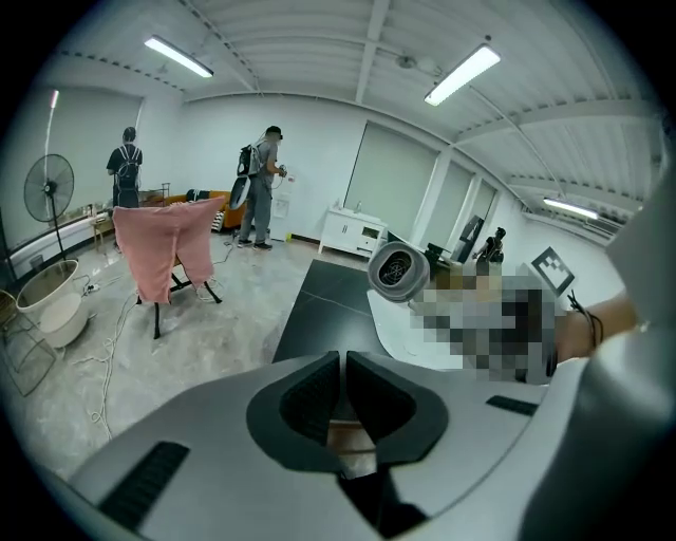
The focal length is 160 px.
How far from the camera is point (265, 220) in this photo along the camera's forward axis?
6.747 feet

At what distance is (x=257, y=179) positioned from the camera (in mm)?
1726

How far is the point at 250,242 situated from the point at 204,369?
196.5 cm

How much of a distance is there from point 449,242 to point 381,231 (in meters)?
1.960

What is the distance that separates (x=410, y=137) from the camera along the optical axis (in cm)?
243.1

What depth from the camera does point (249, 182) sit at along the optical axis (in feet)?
5.478

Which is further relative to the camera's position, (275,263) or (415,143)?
(415,143)

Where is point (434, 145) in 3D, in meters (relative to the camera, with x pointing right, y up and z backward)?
(1.851, 2.552, -2.411)

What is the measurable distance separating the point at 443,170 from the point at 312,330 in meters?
3.846

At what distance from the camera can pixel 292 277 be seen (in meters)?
1.848

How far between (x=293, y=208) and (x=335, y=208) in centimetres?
81.3

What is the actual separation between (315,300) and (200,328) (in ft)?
3.747

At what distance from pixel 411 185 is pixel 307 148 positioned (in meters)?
2.136

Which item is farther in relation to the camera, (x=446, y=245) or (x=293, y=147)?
(x=446, y=245)

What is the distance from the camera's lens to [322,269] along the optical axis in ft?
1.725

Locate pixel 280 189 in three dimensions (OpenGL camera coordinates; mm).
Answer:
(-1063, 1464, -2511)

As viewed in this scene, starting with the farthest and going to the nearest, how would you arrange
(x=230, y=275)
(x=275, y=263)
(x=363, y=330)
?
(x=275, y=263) → (x=230, y=275) → (x=363, y=330)

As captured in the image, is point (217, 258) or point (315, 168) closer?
point (217, 258)

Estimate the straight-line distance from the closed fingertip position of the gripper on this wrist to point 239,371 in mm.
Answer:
1059

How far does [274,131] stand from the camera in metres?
1.585

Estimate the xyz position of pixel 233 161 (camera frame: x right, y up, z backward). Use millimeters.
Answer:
(-2102, 2202, -2408)

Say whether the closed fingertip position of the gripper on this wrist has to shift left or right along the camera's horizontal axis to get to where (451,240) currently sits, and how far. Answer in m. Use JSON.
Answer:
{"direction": "right", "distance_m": 2.566}

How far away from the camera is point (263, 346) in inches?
38.87

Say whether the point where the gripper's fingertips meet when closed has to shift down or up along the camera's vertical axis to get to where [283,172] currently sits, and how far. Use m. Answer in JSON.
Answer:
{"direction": "up", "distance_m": 1.402}

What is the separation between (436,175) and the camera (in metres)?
2.676

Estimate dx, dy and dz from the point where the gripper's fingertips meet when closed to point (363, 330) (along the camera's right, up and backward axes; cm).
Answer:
(4.1, -7.1, -22.7)

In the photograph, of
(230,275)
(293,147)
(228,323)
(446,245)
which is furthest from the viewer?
(446,245)
